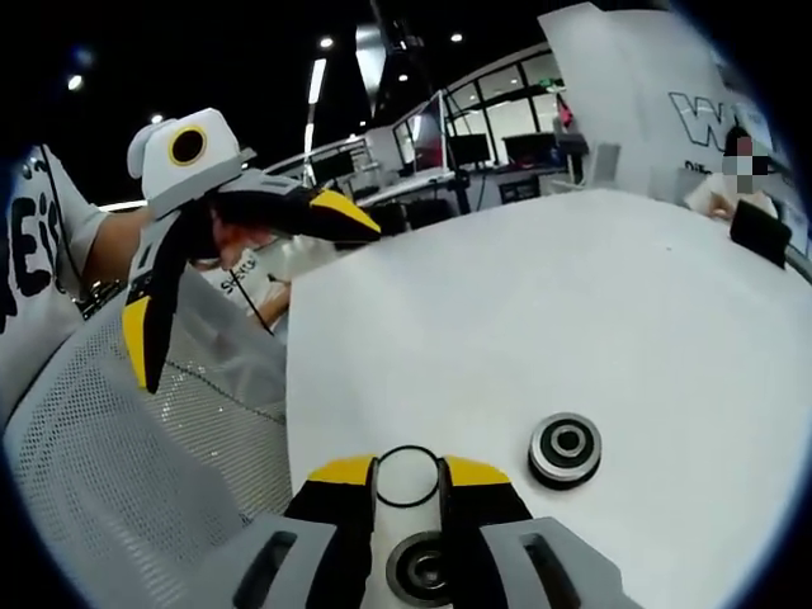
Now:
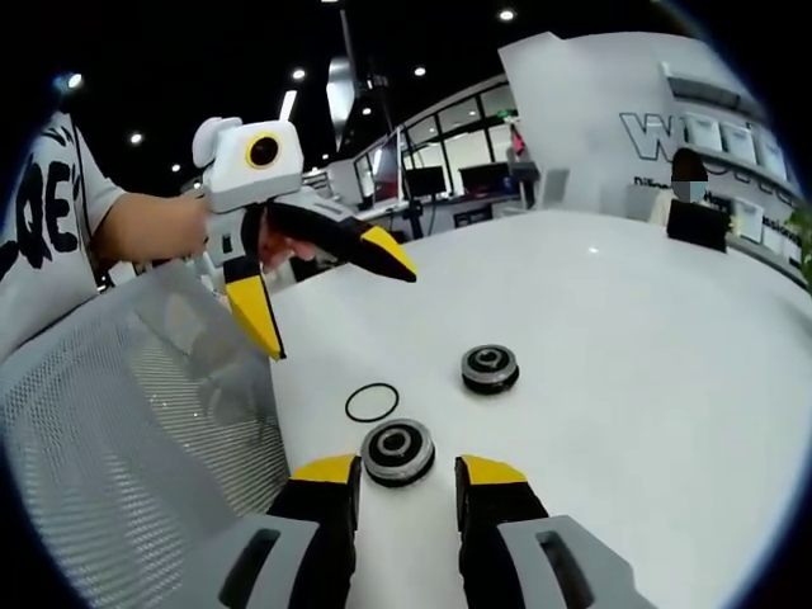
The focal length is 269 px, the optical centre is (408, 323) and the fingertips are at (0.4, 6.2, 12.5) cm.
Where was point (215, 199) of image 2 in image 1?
[153, 206]
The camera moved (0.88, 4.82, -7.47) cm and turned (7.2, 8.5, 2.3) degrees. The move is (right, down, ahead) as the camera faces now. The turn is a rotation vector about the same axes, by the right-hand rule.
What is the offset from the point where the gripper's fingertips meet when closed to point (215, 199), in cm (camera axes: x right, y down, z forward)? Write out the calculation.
Same point in image 1: (153, 206)
Lens distortion: too large to triangulate
Depth by eye ≈ 13.9 cm
Right of the camera ≈ -13.8 cm
Down from the camera ≈ -8.8 cm
Offset = (right, down, depth) - fingertips = (-13.8, -8.8, 13.9) - (0.4, 6.2, 12.5) = (-14.2, -15.0, 1.4) cm
Between the fingers? no
